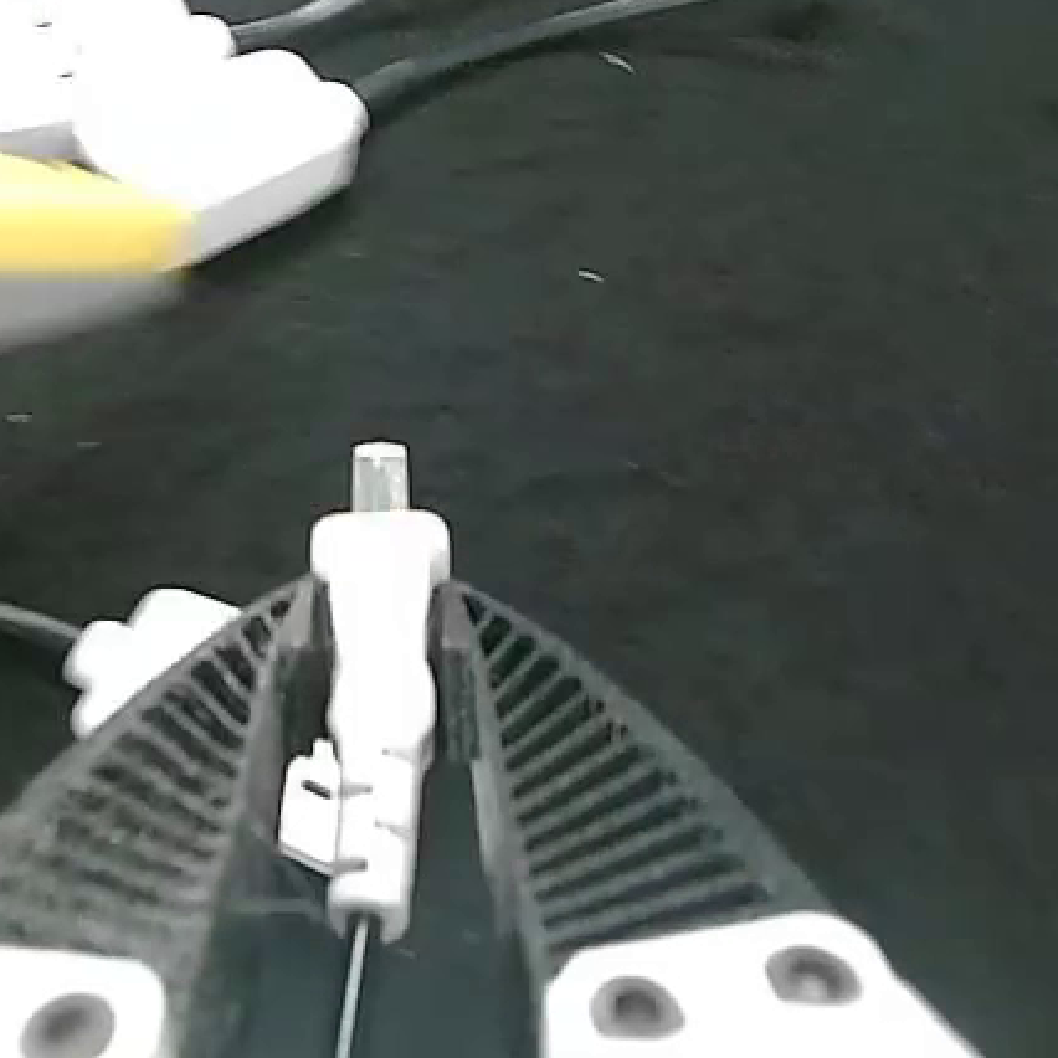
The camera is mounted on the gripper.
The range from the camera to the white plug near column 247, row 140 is 21.4 centimetres.
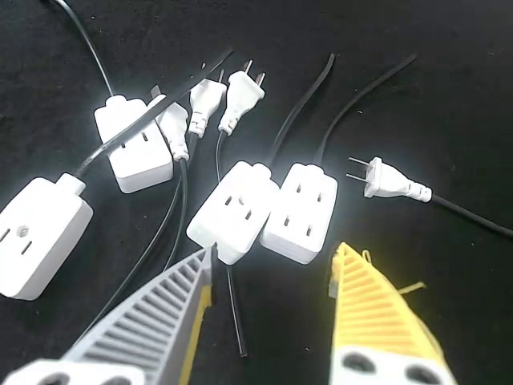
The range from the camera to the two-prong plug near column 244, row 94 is 23.5 centimetres.
